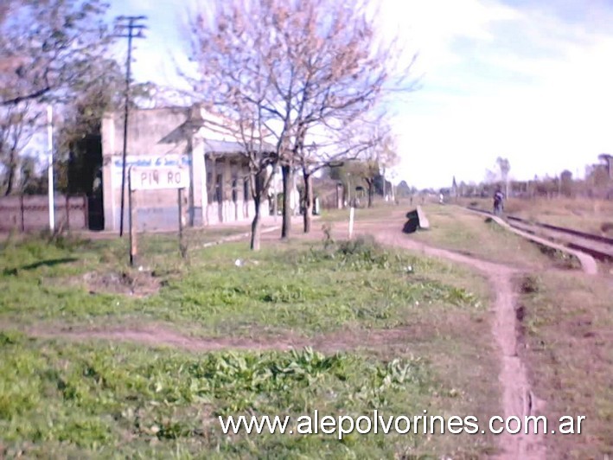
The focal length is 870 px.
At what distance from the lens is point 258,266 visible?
682 inches

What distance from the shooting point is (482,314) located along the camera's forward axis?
41.1 feet

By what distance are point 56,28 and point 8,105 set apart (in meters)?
2.60

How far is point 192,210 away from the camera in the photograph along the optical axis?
38.9 meters

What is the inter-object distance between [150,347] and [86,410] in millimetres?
2886

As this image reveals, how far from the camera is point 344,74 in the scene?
20921mm

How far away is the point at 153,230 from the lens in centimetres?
3585

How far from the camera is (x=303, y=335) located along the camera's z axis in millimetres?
10984

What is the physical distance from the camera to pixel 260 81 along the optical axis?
67.7 feet

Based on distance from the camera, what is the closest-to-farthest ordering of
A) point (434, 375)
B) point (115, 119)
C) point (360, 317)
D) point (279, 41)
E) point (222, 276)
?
point (434, 375) < point (360, 317) < point (222, 276) < point (279, 41) < point (115, 119)

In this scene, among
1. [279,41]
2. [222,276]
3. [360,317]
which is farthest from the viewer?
[279,41]

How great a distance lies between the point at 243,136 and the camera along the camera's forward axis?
21.0 meters

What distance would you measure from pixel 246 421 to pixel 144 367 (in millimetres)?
1979

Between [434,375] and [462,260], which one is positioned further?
[462,260]

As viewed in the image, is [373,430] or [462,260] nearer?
[373,430]

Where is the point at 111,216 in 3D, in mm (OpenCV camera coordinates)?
(-8825, -608, 39286)

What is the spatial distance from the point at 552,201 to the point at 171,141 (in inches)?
961

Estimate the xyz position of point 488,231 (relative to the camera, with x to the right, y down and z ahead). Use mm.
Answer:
(6881, 49, 32809)

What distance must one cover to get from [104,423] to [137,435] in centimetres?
34

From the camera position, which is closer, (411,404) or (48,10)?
(411,404)

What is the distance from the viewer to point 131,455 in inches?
237

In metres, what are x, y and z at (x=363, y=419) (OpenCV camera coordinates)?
(0.46, 1.52, 6.91)

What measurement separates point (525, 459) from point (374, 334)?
5.02m
